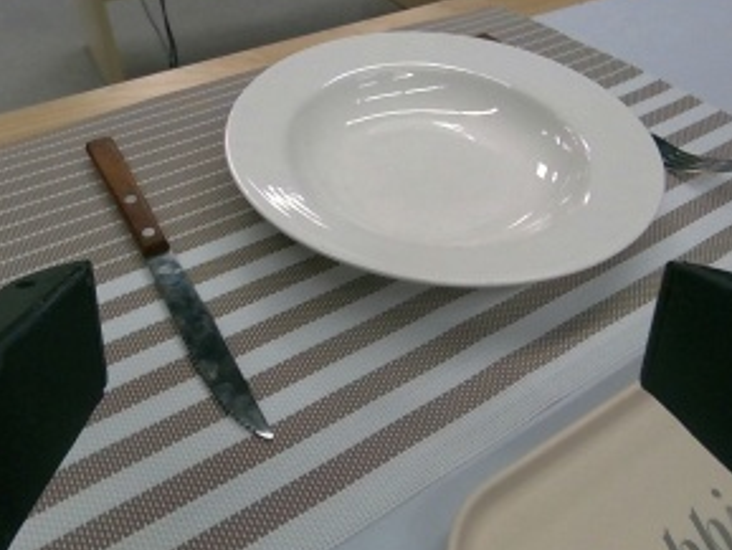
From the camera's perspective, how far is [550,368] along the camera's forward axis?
23.2cm

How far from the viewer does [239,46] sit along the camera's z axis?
189.9 cm

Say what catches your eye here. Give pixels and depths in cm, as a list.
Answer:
- white deep plate [441,150]: 31.9 cm
- beige tray [637,525]: 18.9 cm
- knife [181,302]: 23.5 cm
- striped placemat [360,386]: 21.9 cm

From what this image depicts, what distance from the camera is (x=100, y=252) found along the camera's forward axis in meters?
0.26

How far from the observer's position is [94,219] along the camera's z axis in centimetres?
27.2

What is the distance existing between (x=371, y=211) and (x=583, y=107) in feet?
0.45

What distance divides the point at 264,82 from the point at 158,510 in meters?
0.23

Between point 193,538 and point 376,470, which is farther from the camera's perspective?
point 376,470

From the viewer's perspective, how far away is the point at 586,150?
0.961 feet

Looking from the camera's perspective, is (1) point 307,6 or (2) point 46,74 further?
(1) point 307,6

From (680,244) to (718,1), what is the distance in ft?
1.15

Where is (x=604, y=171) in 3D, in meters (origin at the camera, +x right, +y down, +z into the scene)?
(0.115, -0.051, 0.279)

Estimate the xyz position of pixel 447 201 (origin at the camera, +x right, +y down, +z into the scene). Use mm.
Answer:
(41, -38, 290)

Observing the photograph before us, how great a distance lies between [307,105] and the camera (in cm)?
30.8

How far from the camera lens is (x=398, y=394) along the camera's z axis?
0.22 metres

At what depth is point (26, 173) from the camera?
29.2cm

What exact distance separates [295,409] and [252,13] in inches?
87.02
